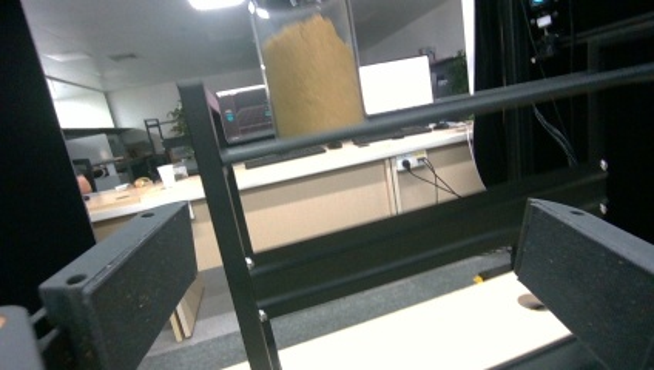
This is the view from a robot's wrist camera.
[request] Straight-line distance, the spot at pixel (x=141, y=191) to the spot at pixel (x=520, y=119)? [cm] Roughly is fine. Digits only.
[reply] 179
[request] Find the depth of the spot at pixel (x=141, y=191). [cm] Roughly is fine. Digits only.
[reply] 171
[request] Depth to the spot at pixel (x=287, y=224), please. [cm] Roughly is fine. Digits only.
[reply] 154
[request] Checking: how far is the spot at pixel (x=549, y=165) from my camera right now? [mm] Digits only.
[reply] 1352
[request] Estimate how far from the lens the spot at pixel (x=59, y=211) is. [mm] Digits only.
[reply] 1105
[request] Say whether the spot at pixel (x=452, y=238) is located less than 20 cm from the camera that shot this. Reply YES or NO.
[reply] NO
